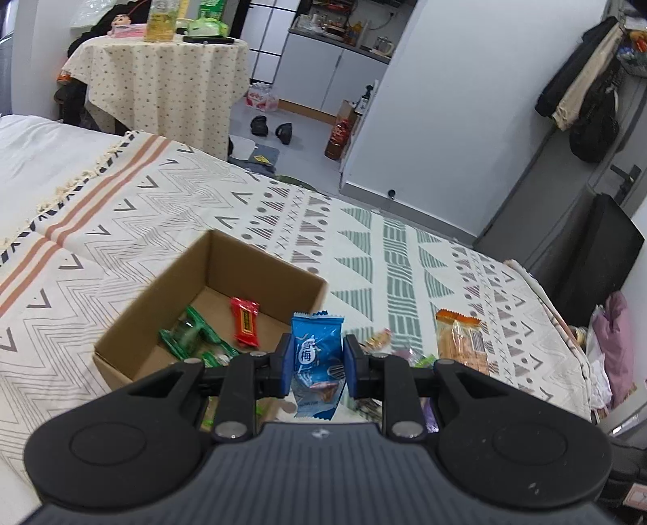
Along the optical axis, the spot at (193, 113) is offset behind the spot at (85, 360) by 445 millimetres.
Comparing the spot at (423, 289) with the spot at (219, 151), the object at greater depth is the spot at (219, 151).
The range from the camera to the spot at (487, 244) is 1622 millimetres.
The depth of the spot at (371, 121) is 1432 millimetres.
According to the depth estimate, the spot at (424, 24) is 1001 millimetres from the camera.
